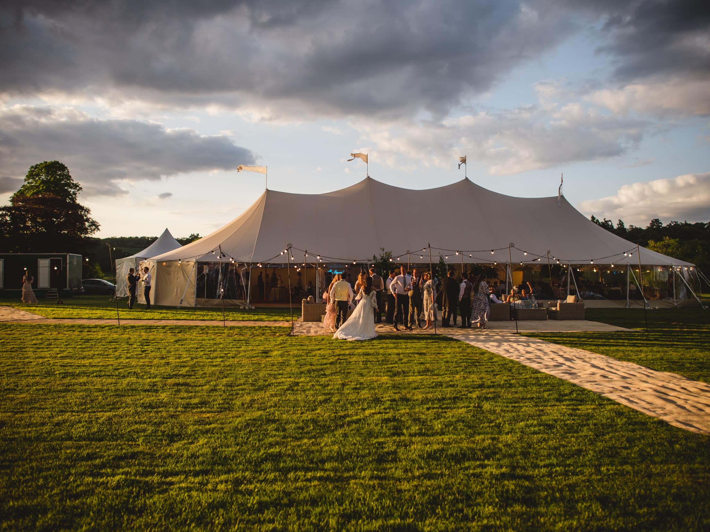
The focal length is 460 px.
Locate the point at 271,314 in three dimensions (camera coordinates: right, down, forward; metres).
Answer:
(-2.53, 1.46, 13.80)

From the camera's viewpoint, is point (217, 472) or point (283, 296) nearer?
point (217, 472)

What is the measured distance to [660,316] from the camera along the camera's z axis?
12861mm

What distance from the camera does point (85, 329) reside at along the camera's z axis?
31.4 feet

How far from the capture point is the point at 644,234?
4238cm

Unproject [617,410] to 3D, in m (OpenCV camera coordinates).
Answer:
(2.31, 1.28, 4.02)

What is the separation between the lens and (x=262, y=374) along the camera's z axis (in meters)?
5.40

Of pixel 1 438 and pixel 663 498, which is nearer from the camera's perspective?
pixel 663 498

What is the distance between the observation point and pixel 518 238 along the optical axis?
1780 cm

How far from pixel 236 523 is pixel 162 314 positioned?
468 inches

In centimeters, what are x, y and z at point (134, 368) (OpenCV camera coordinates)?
(-276, 129, 572)

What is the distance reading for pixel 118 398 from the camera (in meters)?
4.34

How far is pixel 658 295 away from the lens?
17112 mm

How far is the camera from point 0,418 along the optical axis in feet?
12.2

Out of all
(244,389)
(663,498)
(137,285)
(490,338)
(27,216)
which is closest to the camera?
(663,498)

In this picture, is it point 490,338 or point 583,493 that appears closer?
point 583,493

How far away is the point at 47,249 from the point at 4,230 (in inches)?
107

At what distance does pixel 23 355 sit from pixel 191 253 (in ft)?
33.2

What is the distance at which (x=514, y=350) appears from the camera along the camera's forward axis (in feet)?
23.9

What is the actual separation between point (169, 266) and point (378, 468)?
1541 centimetres

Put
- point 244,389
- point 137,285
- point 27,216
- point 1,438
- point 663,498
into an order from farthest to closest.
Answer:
point 27,216, point 137,285, point 244,389, point 1,438, point 663,498

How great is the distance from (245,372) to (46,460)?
2.67 metres

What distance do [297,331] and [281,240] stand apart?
24.4 ft
